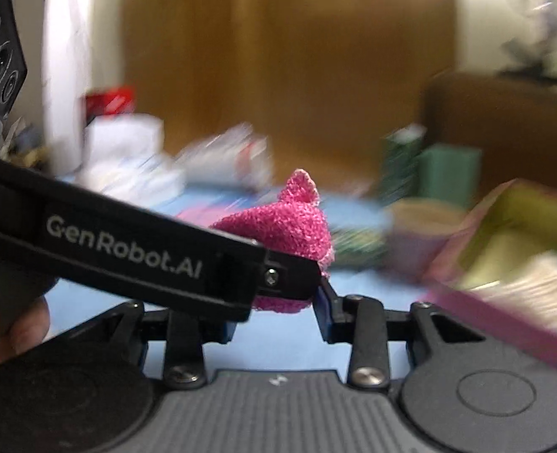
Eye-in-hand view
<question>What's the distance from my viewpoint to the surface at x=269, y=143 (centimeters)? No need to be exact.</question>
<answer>59 cm</answer>
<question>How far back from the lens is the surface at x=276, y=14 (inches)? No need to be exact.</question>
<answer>19 in</answer>
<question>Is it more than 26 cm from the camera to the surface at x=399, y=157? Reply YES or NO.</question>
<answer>YES</answer>
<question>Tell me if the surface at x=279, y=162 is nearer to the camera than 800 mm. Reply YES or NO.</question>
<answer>YES</answer>
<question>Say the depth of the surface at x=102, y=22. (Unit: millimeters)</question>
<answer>626 mm</answer>
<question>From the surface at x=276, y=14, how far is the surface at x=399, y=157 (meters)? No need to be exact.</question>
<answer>0.34 m</answer>
